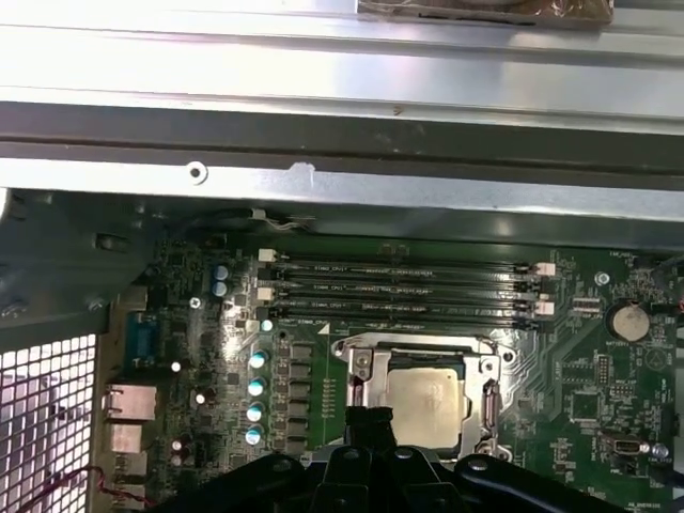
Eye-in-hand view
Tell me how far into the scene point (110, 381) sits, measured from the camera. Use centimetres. About 21.1 cm
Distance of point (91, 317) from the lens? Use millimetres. About 195 mm
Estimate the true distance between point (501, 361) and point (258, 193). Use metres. About 0.194 m
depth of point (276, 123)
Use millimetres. About 90 mm
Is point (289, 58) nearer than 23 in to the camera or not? Yes
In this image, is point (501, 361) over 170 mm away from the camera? Yes
